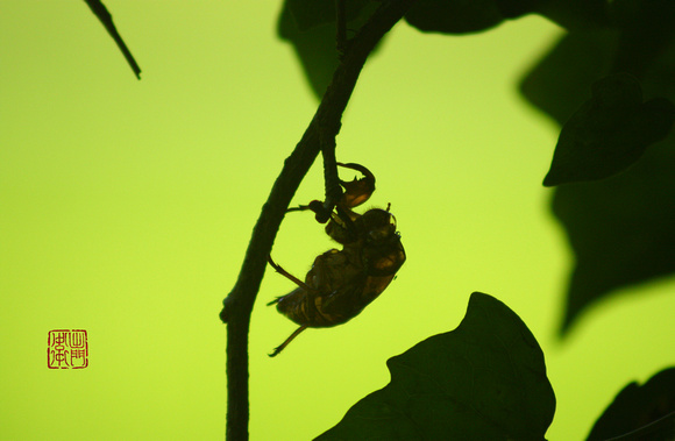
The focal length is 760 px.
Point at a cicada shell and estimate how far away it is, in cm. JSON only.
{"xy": [348, 264], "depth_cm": 15.1}
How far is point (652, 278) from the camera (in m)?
0.180
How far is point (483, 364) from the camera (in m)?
0.127
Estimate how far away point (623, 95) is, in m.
0.124
